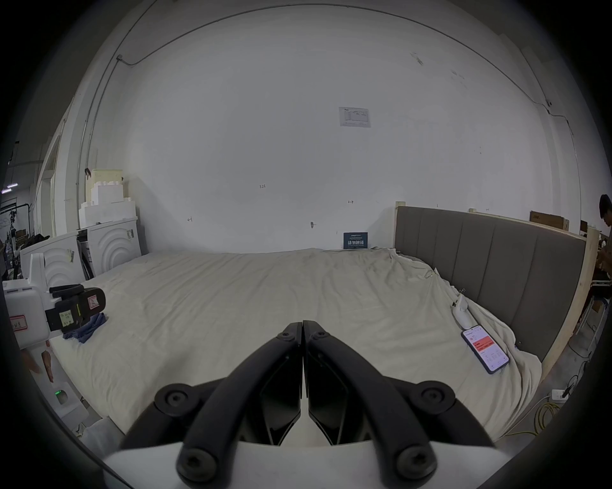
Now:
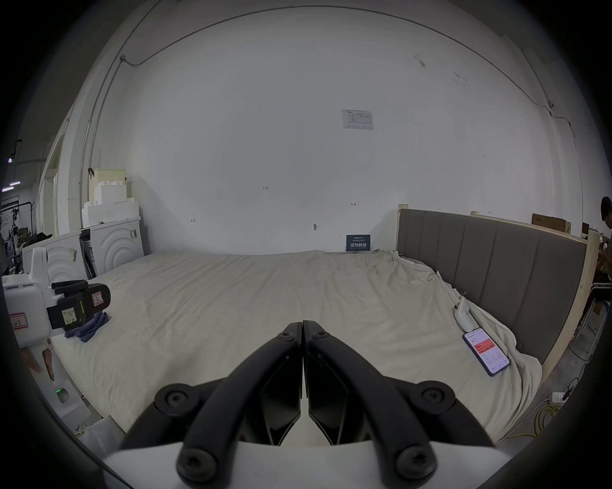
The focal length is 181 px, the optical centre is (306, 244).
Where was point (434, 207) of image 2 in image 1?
[431, 205]
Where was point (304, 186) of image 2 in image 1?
[301, 184]
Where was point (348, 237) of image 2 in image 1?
[345, 235]
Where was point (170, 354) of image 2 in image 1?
[167, 354]
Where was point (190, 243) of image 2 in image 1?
[187, 242]
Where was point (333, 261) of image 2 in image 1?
[330, 259]
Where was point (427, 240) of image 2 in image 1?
[425, 238]
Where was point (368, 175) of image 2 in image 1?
[365, 173]
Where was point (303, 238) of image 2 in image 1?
[301, 237]
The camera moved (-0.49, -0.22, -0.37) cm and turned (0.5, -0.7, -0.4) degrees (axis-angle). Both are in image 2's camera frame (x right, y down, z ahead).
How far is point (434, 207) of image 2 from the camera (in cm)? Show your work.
In image 1: (431, 205)
Lens distortion: too large to triangulate
Depth ≈ 116.7 cm
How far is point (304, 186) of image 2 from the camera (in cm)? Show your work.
In image 1: (301, 184)
Lens distortion: small
Corrected for the turn = (301, 184) rotated by (-0.5, 0.7, 0.4) degrees = (304, 186)
Shift in x = 304 − 304 = 0 px, too small to triangulate
Depth ≈ 119.0 cm
